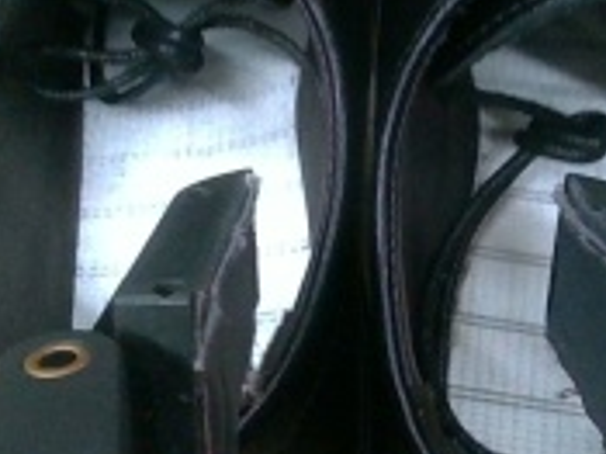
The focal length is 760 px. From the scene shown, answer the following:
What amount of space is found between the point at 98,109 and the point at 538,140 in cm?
11.7

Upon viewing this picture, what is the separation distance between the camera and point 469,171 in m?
0.17

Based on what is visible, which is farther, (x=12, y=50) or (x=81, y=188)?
(x=81, y=188)

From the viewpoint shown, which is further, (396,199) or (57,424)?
(396,199)

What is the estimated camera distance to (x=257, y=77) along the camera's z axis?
0.20m

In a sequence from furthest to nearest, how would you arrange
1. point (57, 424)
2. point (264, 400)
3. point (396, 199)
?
point (396, 199) → point (264, 400) → point (57, 424)

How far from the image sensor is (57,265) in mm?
185

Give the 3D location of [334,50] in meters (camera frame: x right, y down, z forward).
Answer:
(0.005, -0.029, 0.124)

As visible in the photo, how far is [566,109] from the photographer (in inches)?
7.06

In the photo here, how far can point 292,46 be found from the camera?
0.20 meters

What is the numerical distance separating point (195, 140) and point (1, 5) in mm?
73

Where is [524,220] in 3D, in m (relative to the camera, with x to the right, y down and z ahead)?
(0.052, -0.002, 0.175)

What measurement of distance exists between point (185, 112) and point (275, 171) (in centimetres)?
3.1

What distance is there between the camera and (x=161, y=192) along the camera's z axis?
0.651 feet

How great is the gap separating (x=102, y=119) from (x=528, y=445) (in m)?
0.14

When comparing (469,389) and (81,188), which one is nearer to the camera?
(469,389)

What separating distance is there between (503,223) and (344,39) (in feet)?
0.23

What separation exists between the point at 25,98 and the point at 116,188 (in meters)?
0.04

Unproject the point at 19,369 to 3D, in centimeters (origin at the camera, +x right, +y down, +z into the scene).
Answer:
(-2.6, 1.3, 6.9)

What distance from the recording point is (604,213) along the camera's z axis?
90 millimetres

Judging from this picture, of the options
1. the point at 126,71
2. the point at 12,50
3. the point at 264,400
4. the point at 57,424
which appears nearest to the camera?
the point at 57,424

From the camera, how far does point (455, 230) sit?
164 millimetres

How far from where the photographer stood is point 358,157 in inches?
5.04
